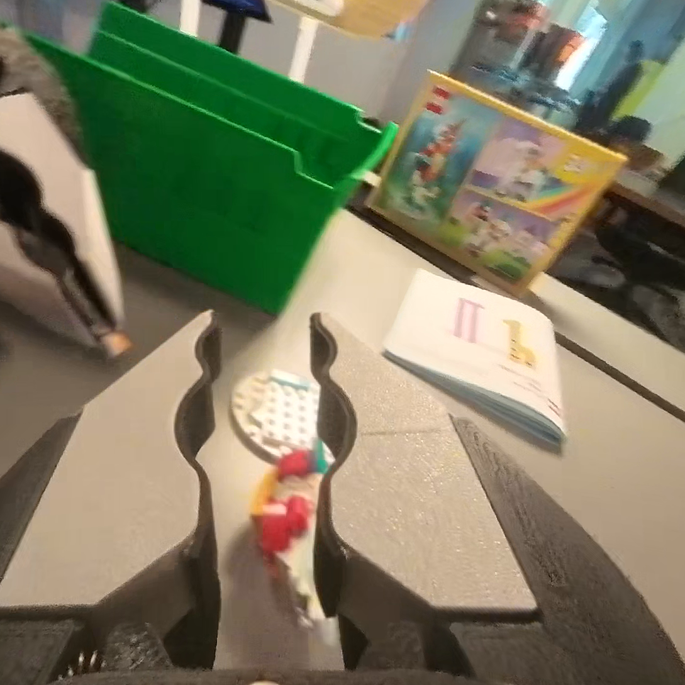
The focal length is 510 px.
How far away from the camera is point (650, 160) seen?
5527 millimetres

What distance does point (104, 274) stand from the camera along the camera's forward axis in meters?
0.177

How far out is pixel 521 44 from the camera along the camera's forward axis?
5462mm

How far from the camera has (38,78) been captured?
0.628ft

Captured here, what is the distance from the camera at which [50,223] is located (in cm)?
17.7

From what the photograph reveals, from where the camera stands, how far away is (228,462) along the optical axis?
0.716ft

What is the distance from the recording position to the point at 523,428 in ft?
1.123

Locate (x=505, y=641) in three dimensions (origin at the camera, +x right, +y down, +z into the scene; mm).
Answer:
(18, 36, 62)

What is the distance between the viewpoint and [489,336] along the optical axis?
40.7 centimetres

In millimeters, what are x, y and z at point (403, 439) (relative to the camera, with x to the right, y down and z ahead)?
(10, 18, 92)

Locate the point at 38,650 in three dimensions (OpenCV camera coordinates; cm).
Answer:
(-3.6, 3.6, 5.3)

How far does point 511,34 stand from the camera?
5372 mm
